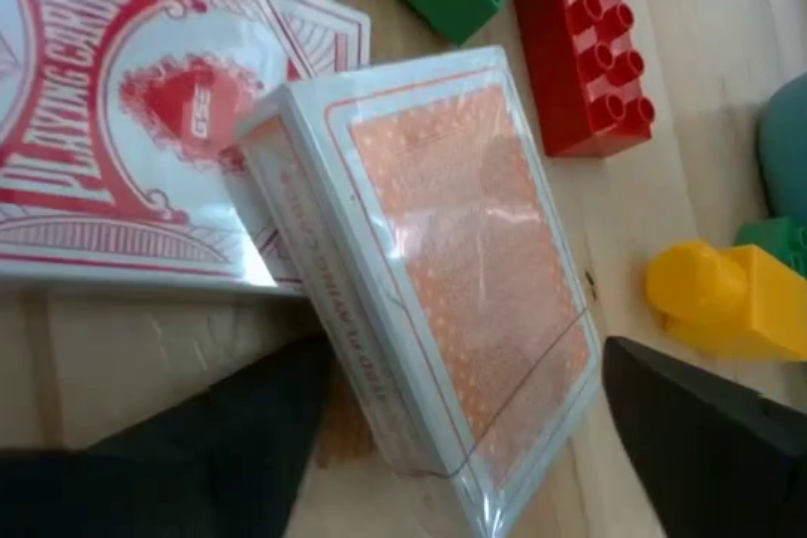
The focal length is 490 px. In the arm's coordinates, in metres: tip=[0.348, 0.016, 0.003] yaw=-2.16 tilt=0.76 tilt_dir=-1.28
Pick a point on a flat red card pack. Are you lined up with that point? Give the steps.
Flat red card pack: at (124, 135)
Spot straight below the gripper: (468, 353)
Error right in the picture ≈ -0.070 m
Error up in the picture ≈ 0.033 m
Picture right, in the arm's axes = (cos(yaw), sin(yaw)) = (cos(-2.16), sin(-2.16)) = (-0.556, -0.831)
Picture up, in the arm's axes = (-sin(yaw), cos(yaw)) = (0.831, -0.556)
Move = error right × picture right + error up × picture up = -0.070 × (-0.556, -0.831) + 0.033 × (0.831, -0.556) = (0.066, 0.040) m
Goal = tip + move = (0.348, 0.016) + (0.066, 0.040) = (0.414, 0.056) m
Distance to move = √(0.066² + 0.040²) = 0.077 m
Lined up (within 0.02 m)? 0.077 ≥ 0.02, so no
